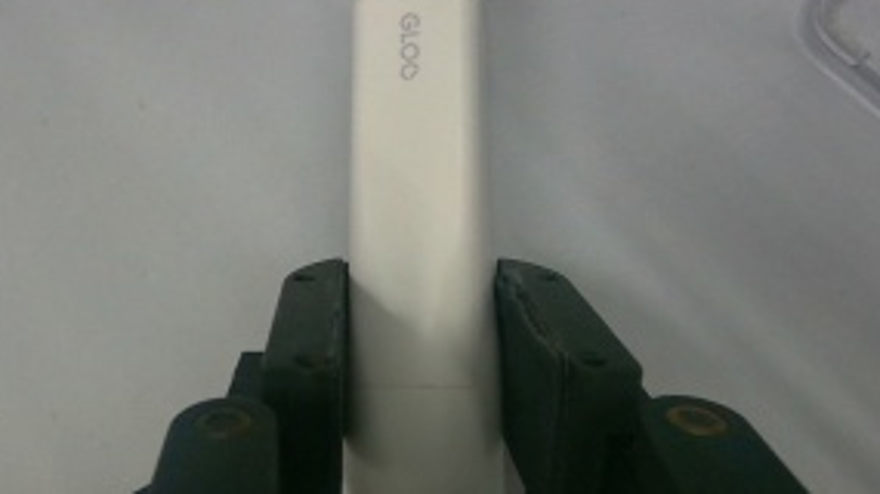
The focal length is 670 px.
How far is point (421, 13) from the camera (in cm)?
9.3
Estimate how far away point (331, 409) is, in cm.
7.4
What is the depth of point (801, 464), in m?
0.104
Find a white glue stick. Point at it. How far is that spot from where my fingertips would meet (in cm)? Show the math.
Where the fingertips would meet: pixel (413, 316), depth: about 11.2 cm
White glue stick: pixel (418, 217), depth: about 9.1 cm
Forward = object depth - fingertip depth = 9.1 - 11.2 = -2.1 cm
Right of the fingertips: about -0.1 cm
Down from the fingertips: about -1.4 cm
Straight-line distance = sqrt(forward^2 + right^2 + down^2) = sqrt((-2.1)^2 + (-0.1)^2 + (-1.4)^2) = 2.5 cm
